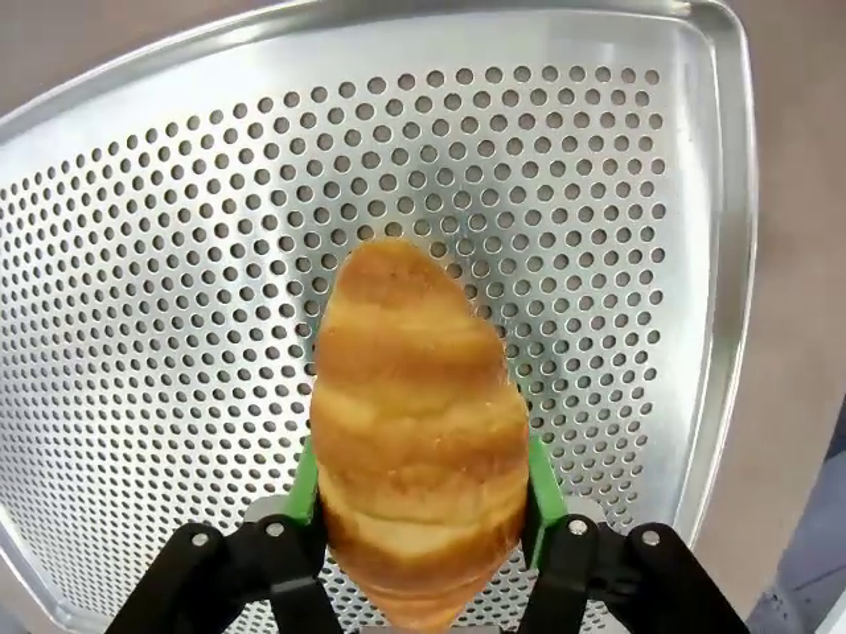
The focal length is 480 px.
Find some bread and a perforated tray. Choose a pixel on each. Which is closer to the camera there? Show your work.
Bread: pixel (421, 432), depth ≈ 10.3 cm
Perforated tray: pixel (557, 145), depth ≈ 12.7 cm
Compare the depths: 10.3 < 12.7
Closer: bread
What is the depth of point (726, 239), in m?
0.132
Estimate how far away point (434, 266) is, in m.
0.115
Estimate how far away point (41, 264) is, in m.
0.141
